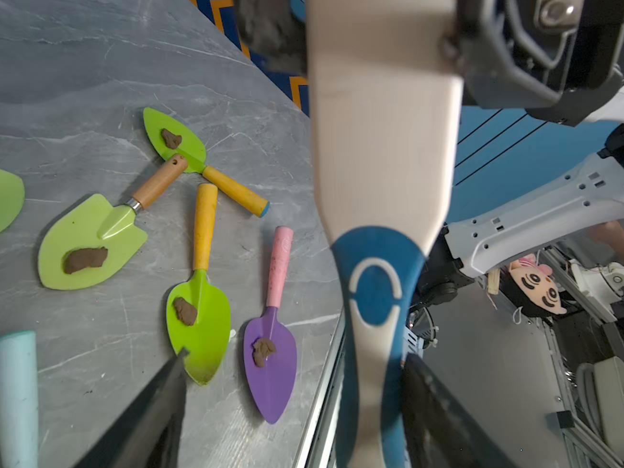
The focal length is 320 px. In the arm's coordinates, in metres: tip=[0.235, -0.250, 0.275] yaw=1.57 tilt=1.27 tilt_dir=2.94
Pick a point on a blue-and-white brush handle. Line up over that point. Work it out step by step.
Blue-and-white brush handle: at (379, 205)
Spot straight below the gripper: (296, 371)
Error right in the image ≈ -0.009 m (measured parallel to the ground, though from here the point appears right of the landing spot)
Error up in the image ≈ 0.021 m
Image right, in the arm's axes = (cos(yaw), sin(yaw)) = (cos(1.57), sin(1.57)) = (0.001, 1.000)
Image up, in the arm's axes = (-sin(yaw), cos(yaw)) = (-1.000, 0.001)
Move = error right × image right + error up × image up = -0.009 × (0.001, 1.000) + 0.021 × (-1.000, 0.001) = (-0.021, -0.009) m
Goal = tip + move = (0.235, -0.250) + (-0.021, -0.009) = (0.214, -0.259) m
Length of the move = √((-0.021)² + (-0.009)²) = 0.023 m
Lined up before moving (within 0.02 m)? 0.023 ≥ 0.02, so no
